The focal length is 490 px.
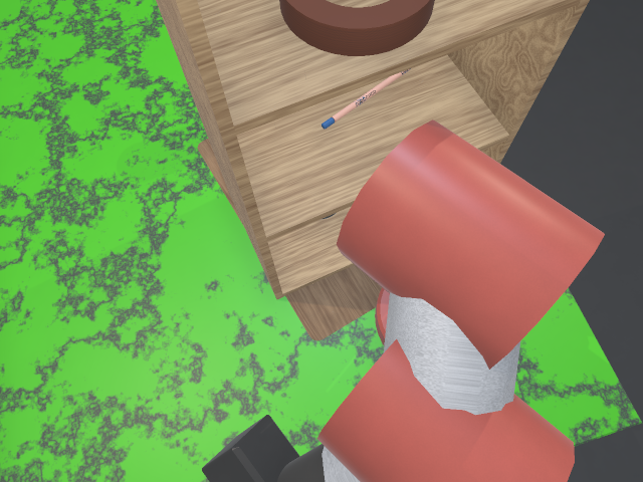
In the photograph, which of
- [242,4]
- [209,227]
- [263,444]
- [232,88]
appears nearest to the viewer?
[232,88]

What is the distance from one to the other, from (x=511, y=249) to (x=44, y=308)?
615 millimetres

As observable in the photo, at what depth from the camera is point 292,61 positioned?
34.6 centimetres

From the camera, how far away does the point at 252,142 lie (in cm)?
52.9

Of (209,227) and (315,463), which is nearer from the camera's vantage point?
(315,463)

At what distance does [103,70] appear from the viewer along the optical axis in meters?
0.819

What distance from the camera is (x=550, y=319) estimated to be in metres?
0.625

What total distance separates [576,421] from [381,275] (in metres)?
0.430

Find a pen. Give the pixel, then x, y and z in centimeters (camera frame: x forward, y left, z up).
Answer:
(362, 99), at (54.1, -4.5, 15.5)

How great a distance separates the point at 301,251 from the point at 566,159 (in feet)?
4.325

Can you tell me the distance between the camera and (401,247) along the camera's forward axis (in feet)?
0.887

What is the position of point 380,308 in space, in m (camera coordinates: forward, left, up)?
(0.600, -0.072, -0.083)

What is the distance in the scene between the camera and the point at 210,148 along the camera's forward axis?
748 millimetres

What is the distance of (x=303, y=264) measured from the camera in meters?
0.654

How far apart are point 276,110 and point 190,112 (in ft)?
1.626

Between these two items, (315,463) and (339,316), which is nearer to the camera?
(315,463)

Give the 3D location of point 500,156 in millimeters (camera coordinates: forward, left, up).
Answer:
(563, -205, 97)

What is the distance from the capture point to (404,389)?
0.276 metres
